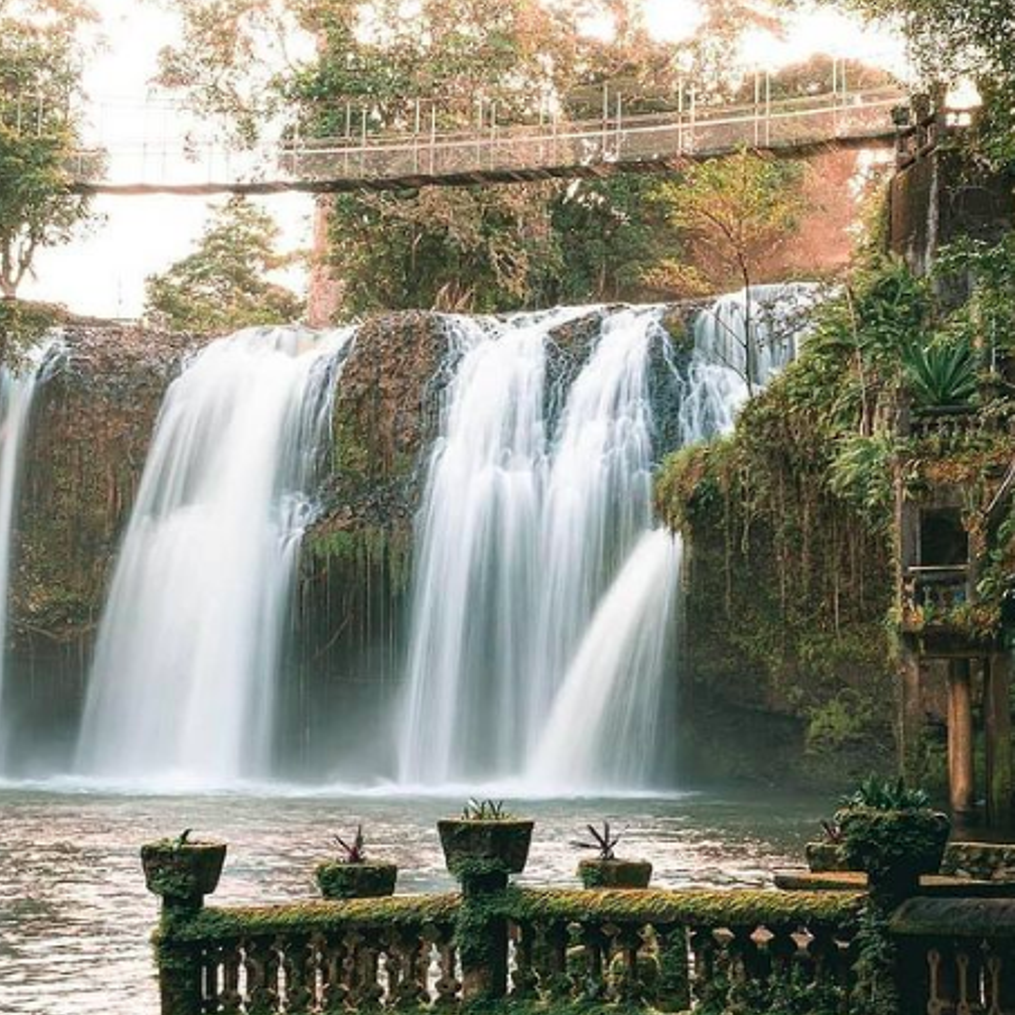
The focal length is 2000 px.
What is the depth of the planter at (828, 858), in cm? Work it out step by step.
Edge pixels: (806, 863), (849, 864)
Actual size ≈ 29.3 cm
Apparent size = sqrt((849 - 806)^2 + (864 - 863)^2) = 43 px
Depth = focal length * actual size / apparent size = 2000 * 29.3 / 43 = 1362.8 cm
